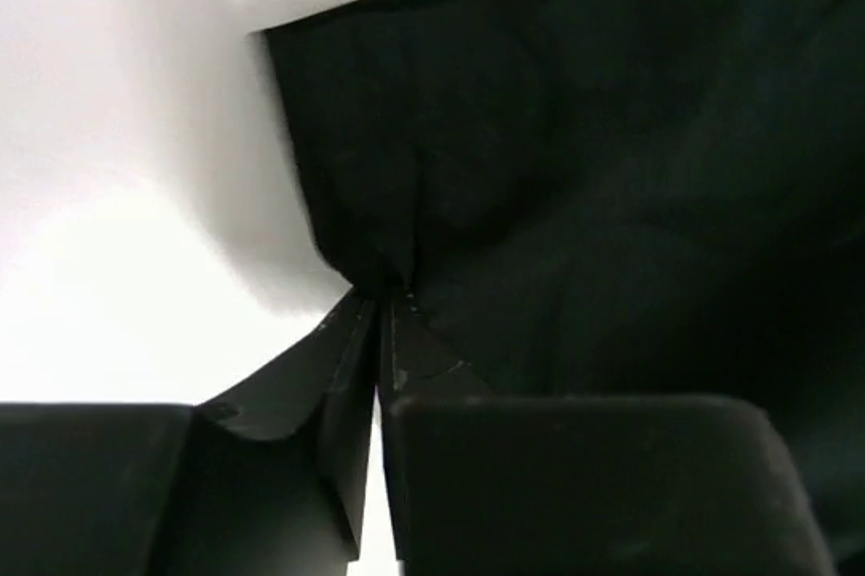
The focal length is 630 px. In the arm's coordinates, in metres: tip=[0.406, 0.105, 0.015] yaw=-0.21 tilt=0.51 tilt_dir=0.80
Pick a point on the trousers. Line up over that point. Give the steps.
Trousers: at (618, 190)
Spot straight below the gripper: (387, 291)
Offset right in the picture ≈ 0.057 m
Offset up in the picture ≈ 0.022 m
Picture right, in the arm's axes = (cos(yaw), sin(yaw)) = (cos(-0.21), sin(-0.21)) = (0.978, -0.208)
Picture up, in the arm's axes = (-sin(yaw), cos(yaw)) = (0.208, 0.978)
Move = offset right × picture right + offset up × picture up = 0.057 × (0.978, -0.208) + 0.022 × (0.208, 0.978) = (0.060, 0.010) m
Target = tip + move = (0.406, 0.105) + (0.060, 0.010) = (0.466, 0.115) m
Distance to move = √(0.060² + 0.010²) = 0.061 m
Lined up before the move (within 0.02 m)? 0.061 ≥ 0.02, so no
